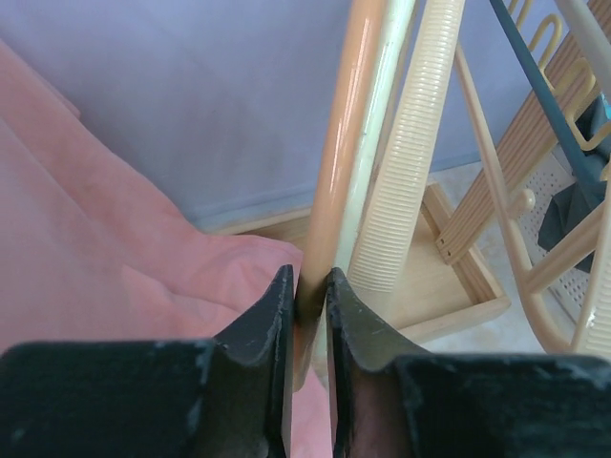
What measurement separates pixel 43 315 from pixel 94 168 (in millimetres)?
195

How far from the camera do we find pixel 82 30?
0.387 metres

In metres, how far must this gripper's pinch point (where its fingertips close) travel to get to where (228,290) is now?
0.361

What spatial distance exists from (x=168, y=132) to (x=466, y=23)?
0.438 m

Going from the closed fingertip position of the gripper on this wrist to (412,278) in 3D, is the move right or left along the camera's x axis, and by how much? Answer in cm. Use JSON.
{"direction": "right", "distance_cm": 15.6}

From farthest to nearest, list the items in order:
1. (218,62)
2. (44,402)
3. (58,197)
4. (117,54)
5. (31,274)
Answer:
1. (218,62)
2. (117,54)
3. (58,197)
4. (31,274)
5. (44,402)

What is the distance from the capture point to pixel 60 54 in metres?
0.398

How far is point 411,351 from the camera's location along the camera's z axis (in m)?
0.072

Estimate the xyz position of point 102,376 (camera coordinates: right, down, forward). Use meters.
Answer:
(-0.019, 0.013, 0.034)

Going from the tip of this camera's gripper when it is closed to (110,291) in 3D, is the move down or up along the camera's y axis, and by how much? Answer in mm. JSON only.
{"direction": "down", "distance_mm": 43}

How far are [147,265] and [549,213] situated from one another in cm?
51.7

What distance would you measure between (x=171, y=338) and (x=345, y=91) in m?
0.369

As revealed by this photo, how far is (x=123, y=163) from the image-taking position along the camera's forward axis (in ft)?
1.376

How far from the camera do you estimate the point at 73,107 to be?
1.388ft

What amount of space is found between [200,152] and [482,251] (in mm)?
471

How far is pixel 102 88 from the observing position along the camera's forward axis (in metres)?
0.438

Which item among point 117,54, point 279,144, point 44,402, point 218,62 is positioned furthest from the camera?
point 279,144

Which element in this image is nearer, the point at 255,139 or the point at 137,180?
the point at 137,180

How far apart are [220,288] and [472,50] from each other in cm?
50.3

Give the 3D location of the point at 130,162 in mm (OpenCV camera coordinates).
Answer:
(-258, -96, 530)

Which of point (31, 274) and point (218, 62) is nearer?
point (31, 274)

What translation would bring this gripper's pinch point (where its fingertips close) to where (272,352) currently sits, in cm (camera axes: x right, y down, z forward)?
(-0.9, 0.6, -7.3)

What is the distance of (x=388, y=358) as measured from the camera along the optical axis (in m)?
0.068

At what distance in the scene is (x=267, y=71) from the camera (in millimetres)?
484

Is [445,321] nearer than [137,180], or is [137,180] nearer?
[137,180]

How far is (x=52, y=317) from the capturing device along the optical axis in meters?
0.244

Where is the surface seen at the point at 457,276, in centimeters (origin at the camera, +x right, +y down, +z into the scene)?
(22.7, 7.2, 57.3)
